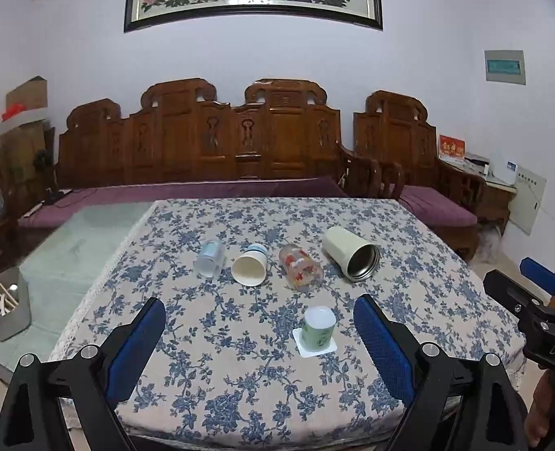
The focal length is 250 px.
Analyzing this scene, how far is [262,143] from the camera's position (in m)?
1.522

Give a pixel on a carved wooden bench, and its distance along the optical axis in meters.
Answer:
[236,144], 1.510 meters

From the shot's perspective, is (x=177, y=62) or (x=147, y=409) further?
(x=177, y=62)

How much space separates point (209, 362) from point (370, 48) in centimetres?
193.9

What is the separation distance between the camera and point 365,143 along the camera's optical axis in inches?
62.25

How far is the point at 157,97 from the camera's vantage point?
137.4cm

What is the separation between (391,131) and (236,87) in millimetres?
1098

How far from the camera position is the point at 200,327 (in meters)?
0.397

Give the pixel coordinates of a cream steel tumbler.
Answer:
(351, 252)

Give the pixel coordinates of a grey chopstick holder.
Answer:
[8, 309]

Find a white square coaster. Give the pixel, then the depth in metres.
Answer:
[315, 347], 0.361 metres

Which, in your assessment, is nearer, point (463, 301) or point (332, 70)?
point (463, 301)

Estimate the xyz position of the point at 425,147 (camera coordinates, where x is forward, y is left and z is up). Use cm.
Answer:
(158.2, -111.7, 58.2)

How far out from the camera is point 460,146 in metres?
1.561

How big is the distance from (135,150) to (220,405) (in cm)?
165.9

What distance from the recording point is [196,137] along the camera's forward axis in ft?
4.840

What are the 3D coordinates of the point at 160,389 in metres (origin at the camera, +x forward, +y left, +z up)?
(0.278, 0.166, -0.240)

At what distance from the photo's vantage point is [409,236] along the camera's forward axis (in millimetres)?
728

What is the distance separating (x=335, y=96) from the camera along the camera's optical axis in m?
1.498

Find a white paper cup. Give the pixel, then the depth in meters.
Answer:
(249, 269), 0.498 meters

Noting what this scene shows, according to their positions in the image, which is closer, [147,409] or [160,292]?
[147,409]

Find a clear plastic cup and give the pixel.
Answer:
[210,257]

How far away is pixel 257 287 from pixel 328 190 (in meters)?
0.998
